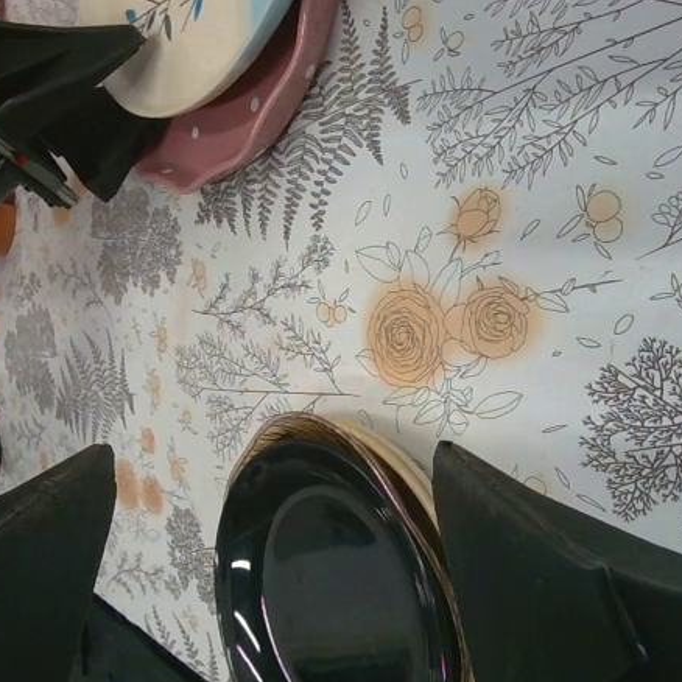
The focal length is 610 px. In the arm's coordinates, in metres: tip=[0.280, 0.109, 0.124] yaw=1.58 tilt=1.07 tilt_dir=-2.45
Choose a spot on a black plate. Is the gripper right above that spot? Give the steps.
Black plate: pixel (341, 622)
Spot straight below the gripper: (510, 406)
Offset right in the picture: about -0.060 m
Offset up in the picture: about -0.098 m
Picture right, in the arm's axes = (cos(yaw), sin(yaw)) = (cos(1.58), sin(1.58)) = (-0.009, 1.000)
Picture up, in the arm's axes = (-sin(yaw), cos(yaw)) = (-1.000, -0.009)
Move = offset right * picture right + offset up * picture up = -0.060 * (-0.009, 1.000) + (-0.098) * (-1.000, -0.009) = (0.099, -0.059) m
New position = tip + move = (0.280, 0.109) + (0.099, -0.059) = (0.379, 0.050) m
Length of the move = sqrt(0.099^2 + (-0.059)^2) = 0.115 m
Lined up (within 0.02 m)? 0.115 >= 0.02, so no
